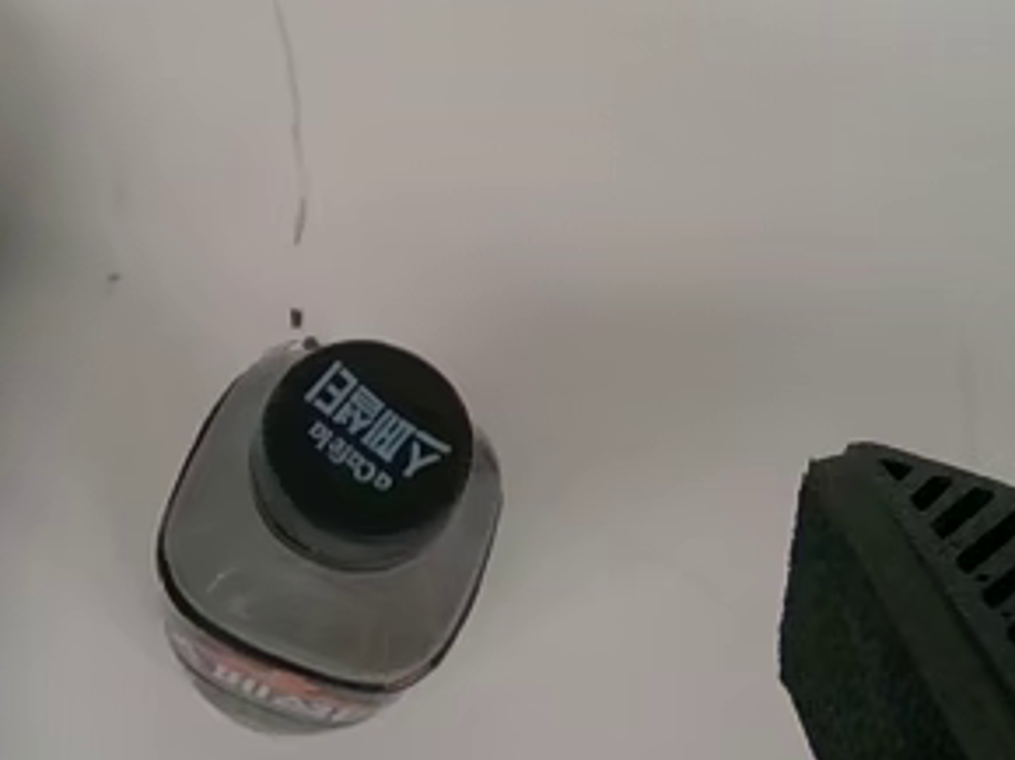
**Measure the width of the cap from the image.**
I'd estimate 37 mm.

**From the camera, how far is the cap?**
Depth: 239 mm.

**How far into the scene is the black-capped bottle, counting from the camera?**
It's roughly 233 mm from the lens.

